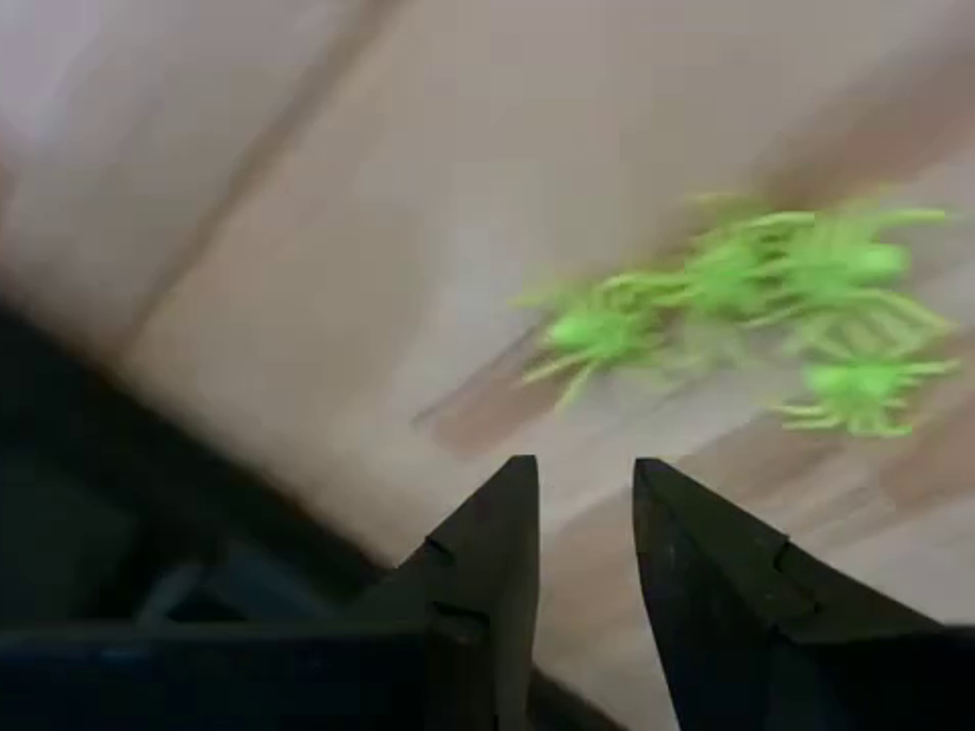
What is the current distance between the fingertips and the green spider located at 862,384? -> Distance is 5.8 cm.
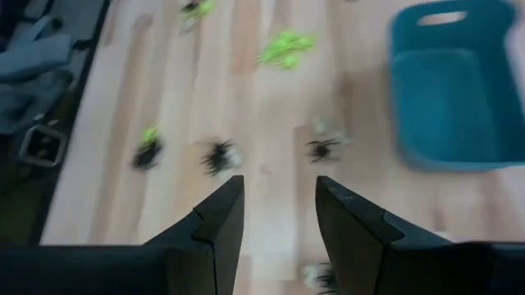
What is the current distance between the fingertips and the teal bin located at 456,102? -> Distance is 24.2 cm.
